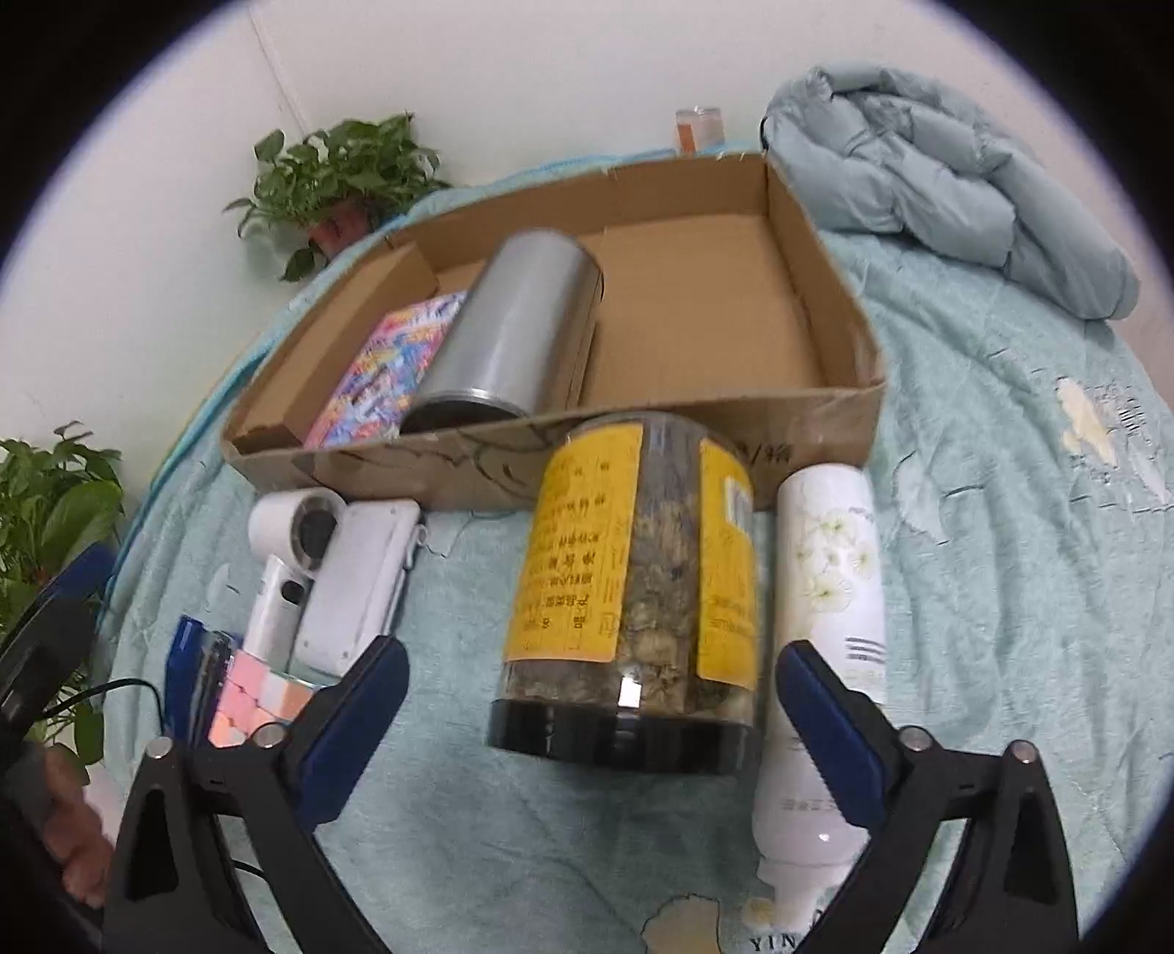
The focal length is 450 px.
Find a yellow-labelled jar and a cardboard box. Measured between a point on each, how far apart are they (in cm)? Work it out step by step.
Yellow-labelled jar: at (630, 579), depth ≈ 11.2 cm
Cardboard box: at (843, 400), depth ≈ 12.7 cm
Difference across the image ≈ 8.9 cm
Depth difference = 12.7 - 11.2 = 1.5 cm
Straight-line distance = √(difference across the image² + depth difference²) = √(8.9² + 1.5²) = 9.0 cm
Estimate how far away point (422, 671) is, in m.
0.19
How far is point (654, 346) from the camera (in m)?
0.27
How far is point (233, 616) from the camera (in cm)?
24.0
